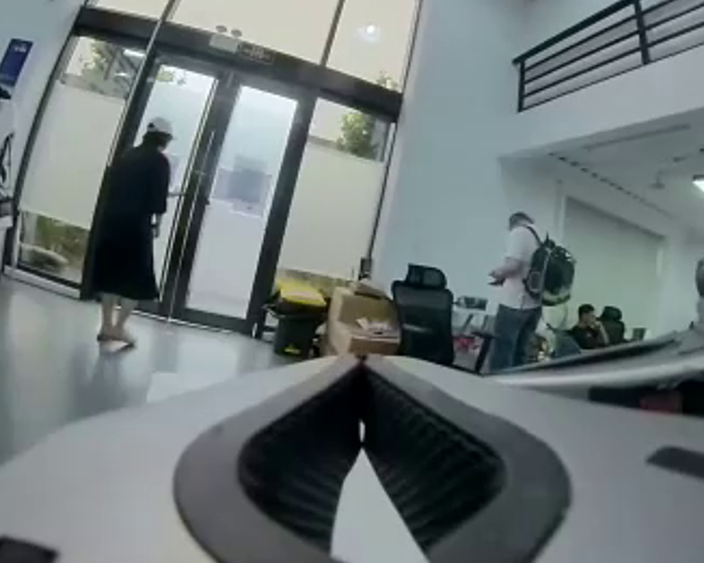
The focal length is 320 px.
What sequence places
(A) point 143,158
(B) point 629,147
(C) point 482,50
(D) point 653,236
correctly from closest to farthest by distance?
(A) point 143,158, (B) point 629,147, (C) point 482,50, (D) point 653,236

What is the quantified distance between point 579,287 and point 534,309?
239.8 cm

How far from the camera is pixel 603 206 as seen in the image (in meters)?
3.880

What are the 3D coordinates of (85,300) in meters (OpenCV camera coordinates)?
(-2.425, 0.300, 2.586)

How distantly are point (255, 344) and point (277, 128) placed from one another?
204.5cm

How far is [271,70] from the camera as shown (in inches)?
103.32

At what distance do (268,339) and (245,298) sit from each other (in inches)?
17.88

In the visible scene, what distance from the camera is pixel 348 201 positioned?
317.8 cm

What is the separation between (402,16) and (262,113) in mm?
2084

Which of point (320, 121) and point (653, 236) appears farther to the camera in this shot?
point (653, 236)

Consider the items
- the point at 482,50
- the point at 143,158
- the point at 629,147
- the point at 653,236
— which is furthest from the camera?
the point at 653,236

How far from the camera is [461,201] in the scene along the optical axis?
10.447 ft

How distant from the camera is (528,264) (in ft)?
7.339

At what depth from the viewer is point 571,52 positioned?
7.887 ft

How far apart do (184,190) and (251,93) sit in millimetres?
1130

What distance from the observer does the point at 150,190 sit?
1.997m

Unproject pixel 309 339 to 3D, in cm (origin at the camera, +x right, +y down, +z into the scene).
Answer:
(-37.5, 52.8, 298.3)

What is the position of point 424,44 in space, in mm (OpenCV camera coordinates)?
(780, -2482, 2791)

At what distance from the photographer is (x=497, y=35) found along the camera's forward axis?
2.962 meters

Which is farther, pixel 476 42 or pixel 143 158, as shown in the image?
pixel 476 42

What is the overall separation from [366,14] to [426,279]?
9.765 feet

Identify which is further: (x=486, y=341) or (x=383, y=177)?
(x=383, y=177)

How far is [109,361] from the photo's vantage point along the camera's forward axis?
192.2cm
